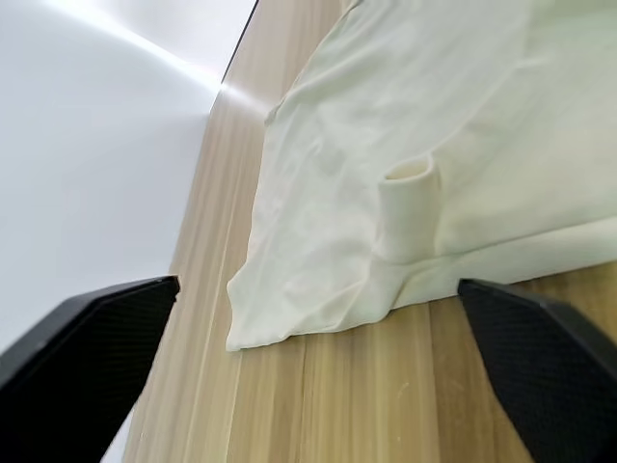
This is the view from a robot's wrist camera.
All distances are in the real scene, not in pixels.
How distant is the spot at (199, 373) from the spot at (536, 281)? No need to be exact. Reply in plain English.
The distance from the spot at (536, 281) to the spot at (199, 373) is 36 cm.
Camera distance of the spot at (394, 273)? No need to be exact. Reply in plain English.
The depth at the spot at (394, 273) is 13 cm.
Which is more close to camera, the spot at (54, 71) or the spot at (512, 181)? Reply in plain English.
Depth-wise, of the spot at (54, 71) and the spot at (512, 181), the nearer is the spot at (512, 181).
Between the spot at (199, 373) and the spot at (404, 250), which is at greater depth? Reply in plain English.
Between the spot at (199, 373) and the spot at (404, 250), the one lying at greater depth is the spot at (199, 373).
Report the depth value at the spot at (345, 14). No need to be exact. Reply in plain English.
The distance from the camera to the spot at (345, 14) is 27 cm.
Find the depth of the spot at (536, 281). No need to be exact. Reply in plain English.
Looking through the camera, the spot at (536, 281) is about 11 cm away.
How far apart, point to point, are the spot at (512, 181) and the spot at (394, 273)? No need to be exact. Reply in plain English.
The straight-line distance between the spot at (512, 181) and the spot at (394, 273) is 6 cm.
What's the spatial distance between the spot at (345, 14) and the spot at (404, 250)? No need to be exact. Reply in plain English.
The distance from the spot at (345, 14) to the spot at (404, 250) is 26 cm.
